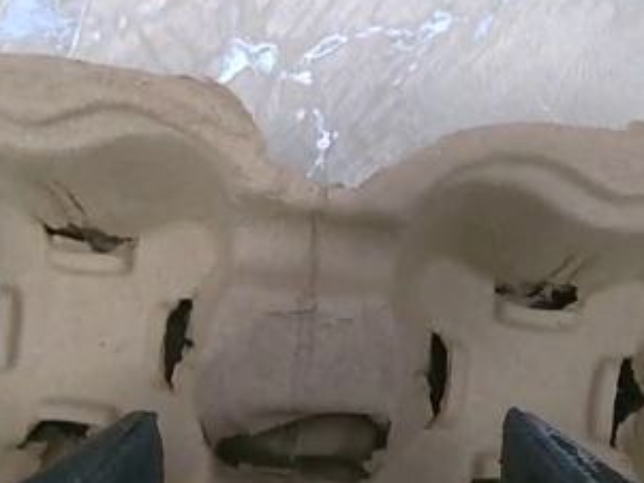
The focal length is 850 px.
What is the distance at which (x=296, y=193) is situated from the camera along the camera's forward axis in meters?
0.157

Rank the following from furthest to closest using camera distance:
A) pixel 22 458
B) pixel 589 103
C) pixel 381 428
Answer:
1. pixel 589 103
2. pixel 22 458
3. pixel 381 428

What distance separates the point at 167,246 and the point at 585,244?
0.088 metres

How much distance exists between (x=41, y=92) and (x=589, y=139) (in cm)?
10.2

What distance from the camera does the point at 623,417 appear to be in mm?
193

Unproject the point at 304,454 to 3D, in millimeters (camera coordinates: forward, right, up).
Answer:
(156, -3, -40)

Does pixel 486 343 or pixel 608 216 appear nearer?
pixel 608 216

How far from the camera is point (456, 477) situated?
0.619ft

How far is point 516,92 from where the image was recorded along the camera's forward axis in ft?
0.787

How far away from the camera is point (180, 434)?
0.555 feet

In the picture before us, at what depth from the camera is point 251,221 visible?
16.0cm

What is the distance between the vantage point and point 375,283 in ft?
0.529

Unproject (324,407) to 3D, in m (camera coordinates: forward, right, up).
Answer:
(0.157, 0.000, -0.031)

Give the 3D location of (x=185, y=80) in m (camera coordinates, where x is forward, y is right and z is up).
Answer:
(0.156, -0.025, 0.029)

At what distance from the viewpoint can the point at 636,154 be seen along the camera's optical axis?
160mm

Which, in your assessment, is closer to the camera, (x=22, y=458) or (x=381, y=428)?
(x=381, y=428)

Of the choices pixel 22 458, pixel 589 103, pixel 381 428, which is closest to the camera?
pixel 381 428

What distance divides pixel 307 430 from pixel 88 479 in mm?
55

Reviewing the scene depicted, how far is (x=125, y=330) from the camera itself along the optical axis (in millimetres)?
195

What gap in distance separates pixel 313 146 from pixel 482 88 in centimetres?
5.0

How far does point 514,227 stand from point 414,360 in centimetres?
3.4

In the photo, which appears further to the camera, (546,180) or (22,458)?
(22,458)

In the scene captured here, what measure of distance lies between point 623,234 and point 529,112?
3.19 inches
